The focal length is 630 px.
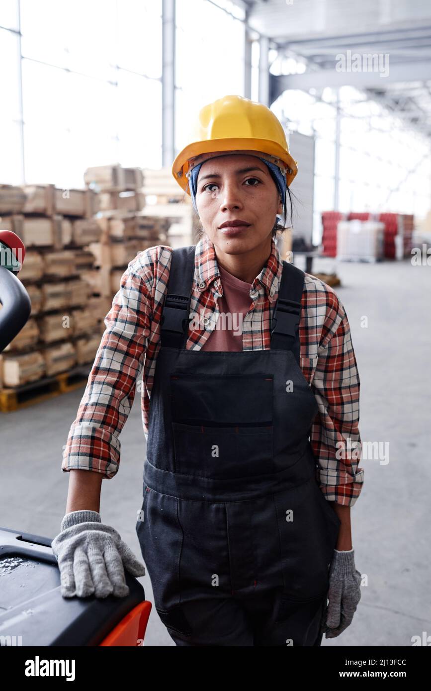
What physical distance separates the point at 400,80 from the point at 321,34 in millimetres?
2238

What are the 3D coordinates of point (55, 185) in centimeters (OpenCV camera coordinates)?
(-141, -142, 556)

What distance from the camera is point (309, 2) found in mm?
11555

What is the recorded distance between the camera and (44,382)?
543 cm

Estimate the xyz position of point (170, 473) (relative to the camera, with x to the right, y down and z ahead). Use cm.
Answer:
(-10, 29, 142)

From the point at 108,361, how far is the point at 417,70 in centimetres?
1327

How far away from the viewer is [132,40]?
32.9 ft

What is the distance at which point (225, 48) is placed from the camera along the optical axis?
12789 millimetres

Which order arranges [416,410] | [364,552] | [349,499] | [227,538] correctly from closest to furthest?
[227,538]
[349,499]
[364,552]
[416,410]

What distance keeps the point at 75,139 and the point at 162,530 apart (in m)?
8.36

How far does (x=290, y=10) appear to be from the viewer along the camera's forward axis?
12281 millimetres

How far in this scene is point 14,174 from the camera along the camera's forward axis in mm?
7883

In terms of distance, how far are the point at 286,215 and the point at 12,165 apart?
7.01m

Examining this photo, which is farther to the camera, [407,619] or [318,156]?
[318,156]

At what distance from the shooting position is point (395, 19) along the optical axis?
12.4 m

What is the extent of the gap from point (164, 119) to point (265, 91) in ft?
13.2

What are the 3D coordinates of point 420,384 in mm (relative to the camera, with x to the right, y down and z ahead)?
(1991, 374, 6086)

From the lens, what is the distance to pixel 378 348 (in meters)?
7.59

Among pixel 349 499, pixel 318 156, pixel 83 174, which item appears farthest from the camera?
pixel 318 156

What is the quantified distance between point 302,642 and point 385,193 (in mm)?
29172

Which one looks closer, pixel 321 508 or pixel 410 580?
pixel 321 508

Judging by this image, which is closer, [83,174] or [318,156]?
[83,174]

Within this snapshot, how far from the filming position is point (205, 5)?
38.5 ft
